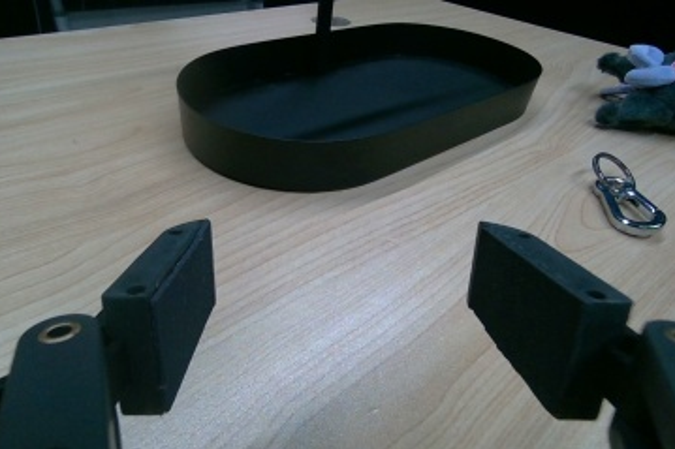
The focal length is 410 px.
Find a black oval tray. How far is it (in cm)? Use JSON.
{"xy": [356, 158], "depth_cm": 21.7}
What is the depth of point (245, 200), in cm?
21.4
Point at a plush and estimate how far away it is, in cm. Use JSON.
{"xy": [657, 85], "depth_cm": 29.6}
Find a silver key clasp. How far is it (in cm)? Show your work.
Position in the image: (625, 194)
Opposite edges: (592, 163), (651, 236)
Size in the image = √((651 − 592)² + (236 − 163)²) = 94 px
Real size ≈ 5.3 cm
Distance from the camera = focal length × real size / size in the image = 410 × 5.3 / 94 = 23.1 cm
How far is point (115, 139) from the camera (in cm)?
25.6
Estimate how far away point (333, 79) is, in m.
0.343
